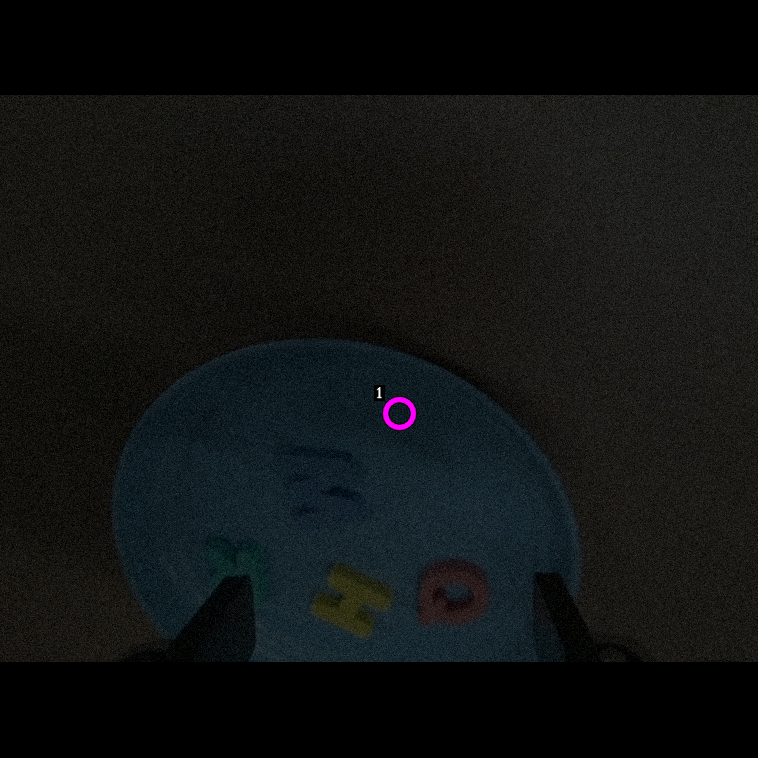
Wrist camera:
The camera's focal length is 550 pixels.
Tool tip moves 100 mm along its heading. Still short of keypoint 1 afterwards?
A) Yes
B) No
B)
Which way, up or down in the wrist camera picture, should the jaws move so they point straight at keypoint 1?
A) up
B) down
A)
